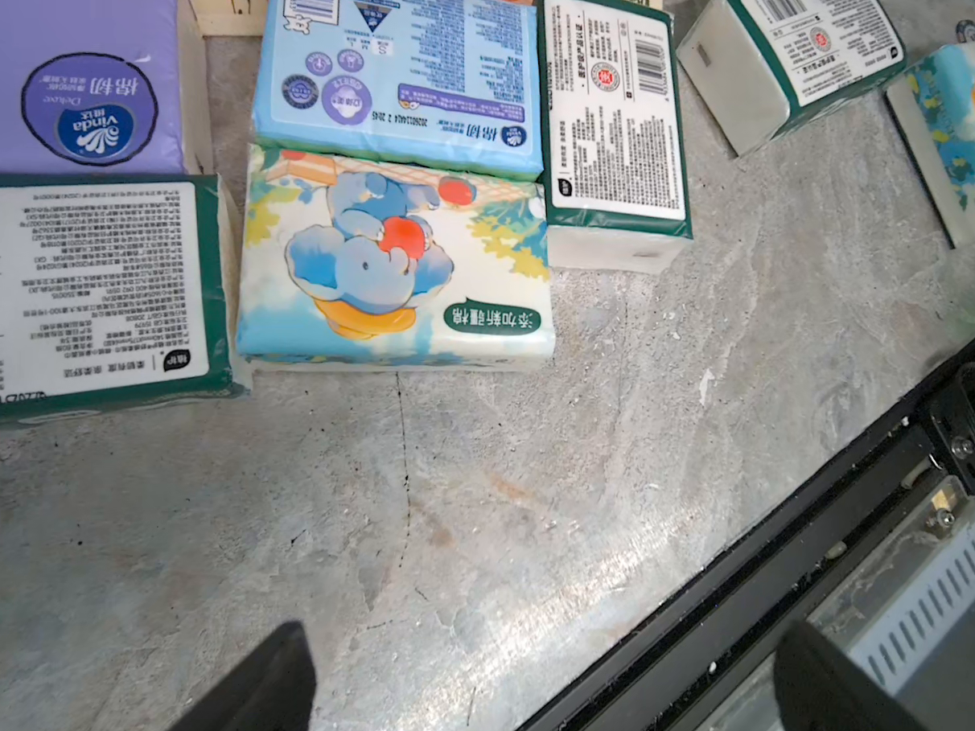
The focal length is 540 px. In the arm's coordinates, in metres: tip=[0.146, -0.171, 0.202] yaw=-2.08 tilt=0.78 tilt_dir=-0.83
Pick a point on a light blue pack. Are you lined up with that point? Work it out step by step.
Light blue pack: at (396, 63)
Where the gripper would land, going straight down: (429, 537)
Gap right in the picture: about -0.032 m
Gap up in the picture: about 0.210 m
Picture right, in the arm's axes = (cos(yaw), sin(yaw)) = (cos(-2.08), sin(-2.08)) = (-0.487, -0.873)
Picture up, in the arm's axes = (-sin(yaw), cos(yaw)) = (0.873, -0.487)
Move = gap right * picture right + gap up * picture up = -0.032 * (-0.487, -0.873) + 0.210 * (0.873, -0.487) = (0.199, -0.074) m
Target = tip + move = (0.146, -0.171) + (0.199, -0.074) = (0.345, -0.245) m
Length of the move = sqrt(0.199^2 + (-0.074)^2) = 0.212 m
Lined up (within 0.02 m)? 0.212 >= 0.02, so no
